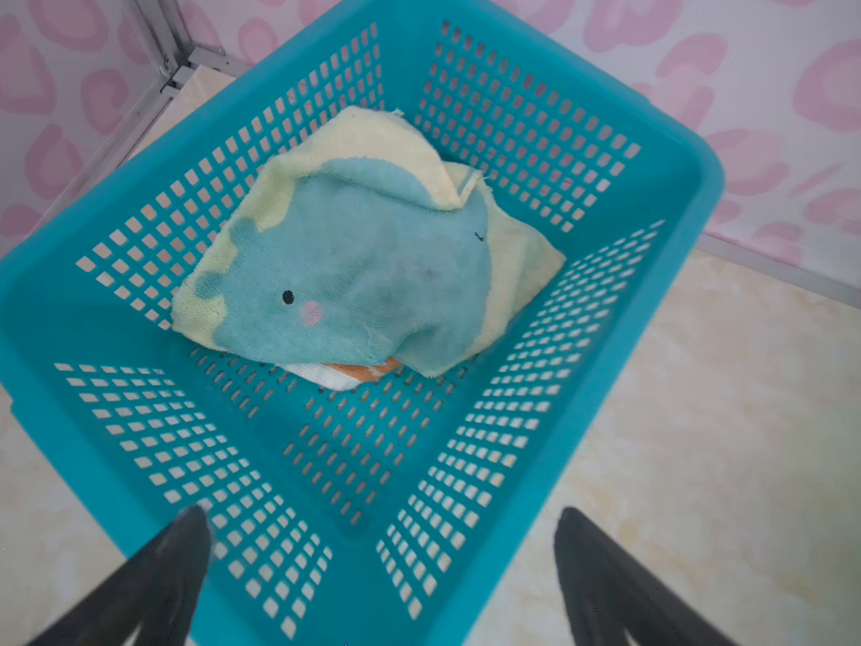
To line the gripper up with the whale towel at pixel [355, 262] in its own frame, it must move 12 mm up.
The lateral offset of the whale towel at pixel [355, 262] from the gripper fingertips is 14 mm to the left.
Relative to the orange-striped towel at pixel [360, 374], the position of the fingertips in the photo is lower.
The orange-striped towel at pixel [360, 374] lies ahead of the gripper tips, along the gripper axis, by 151 mm.
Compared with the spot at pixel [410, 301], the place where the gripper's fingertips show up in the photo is lower.
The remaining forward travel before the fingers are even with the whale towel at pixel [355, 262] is 172 mm.
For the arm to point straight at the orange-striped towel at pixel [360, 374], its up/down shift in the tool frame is 58 mm down.
